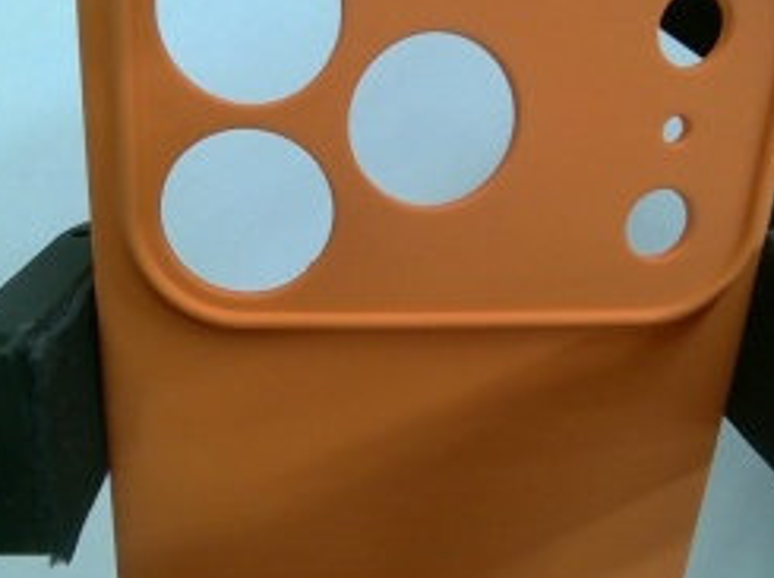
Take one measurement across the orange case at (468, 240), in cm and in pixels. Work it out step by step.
Actual size ~ 7.4 cm
Edge pixels: (96, 240), (759, 240)
Size in pixels = 759 - 96 = 663 px
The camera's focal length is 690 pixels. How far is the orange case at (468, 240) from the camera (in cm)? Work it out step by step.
Distance from the camera = focal length * actual size / size in pixels = 690 * 7.4 / 663 = 7.7 cm
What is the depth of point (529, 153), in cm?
7.3
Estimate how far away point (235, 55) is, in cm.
34.2
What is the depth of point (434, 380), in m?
0.080
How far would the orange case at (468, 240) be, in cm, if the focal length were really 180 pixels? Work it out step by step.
Distance from the camera = focal length * actual size / size in pixels = 180 * 7.4 / 663 = 2.0 cm
